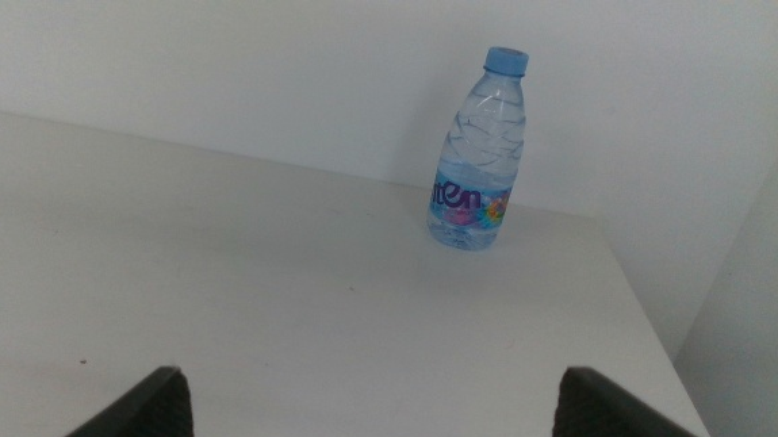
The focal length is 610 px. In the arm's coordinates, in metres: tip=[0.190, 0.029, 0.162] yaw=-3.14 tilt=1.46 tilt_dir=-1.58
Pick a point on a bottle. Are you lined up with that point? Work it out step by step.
Bottle: at (482, 150)
Going straight down, the gripper lands: below the picture
Gap right in the picture ≈ 0.113 m
Gap up in the picture ≈ 0.389 m
Picture right, in the arm's axes = (cos(yaw), sin(yaw)) = (cos(-3.14), sin(-3.14)) = (-1.000, -0.002)
Picture up, in the arm's axes = (-sin(yaw), cos(yaw)) = (0.002, -1.000)
Move = gap right × picture right + gap up × picture up = 0.113 × (-1.000, -0.002) + 0.389 × (0.002, -1.000) = (-0.112, -0.389) m
New position = tip + move = (0.190, 0.029) + (-0.112, -0.389) = (0.078, -0.360) m
Length of the move = √((-0.112)² + (-0.389)²) = 0.405 m
Lined up (within 0.02 m)? 0.405 ≥ 0.02, so no
